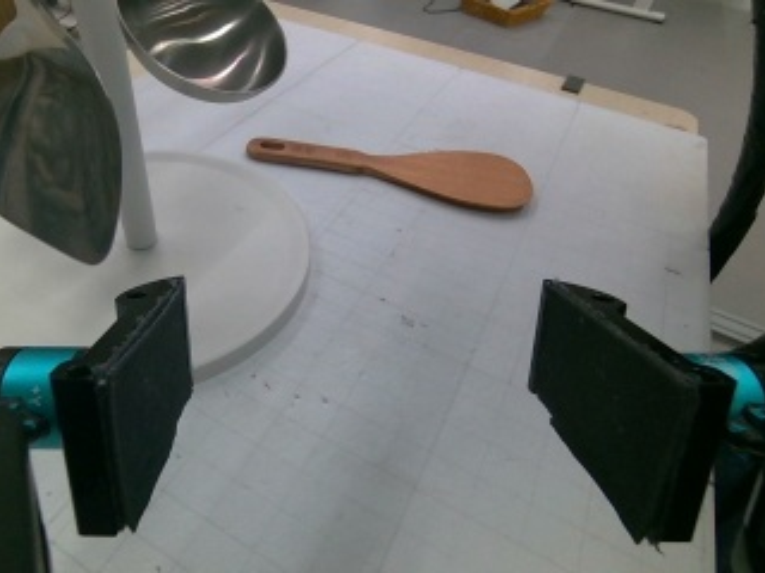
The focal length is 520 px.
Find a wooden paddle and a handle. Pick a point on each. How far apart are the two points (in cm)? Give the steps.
Wooden paddle: pixel (474, 180), depth ≈ 39.8 cm
Handle: pixel (283, 151), depth ≈ 40.6 cm
Difference in the image plane ≈ 14.9 cm
Depth difference = 40.6 - 39.8 = 0.8 cm
Total distance = √(difference in the image plane² + depth difference²) = √(14.9² + 0.8²) = 14.9 cm
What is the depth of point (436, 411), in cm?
26.1
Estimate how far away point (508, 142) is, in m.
0.458
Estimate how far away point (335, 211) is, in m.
0.371
